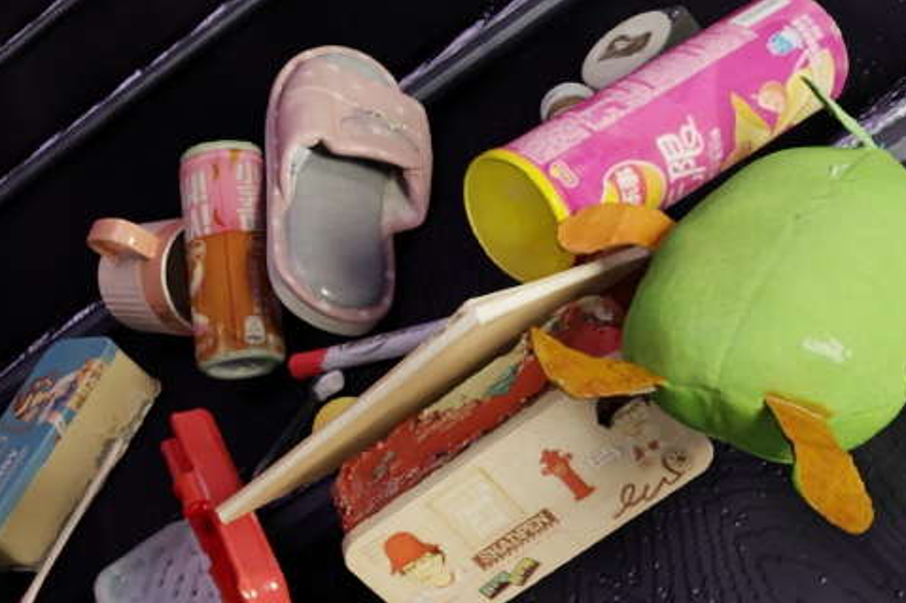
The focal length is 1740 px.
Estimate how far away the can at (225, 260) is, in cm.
112.8
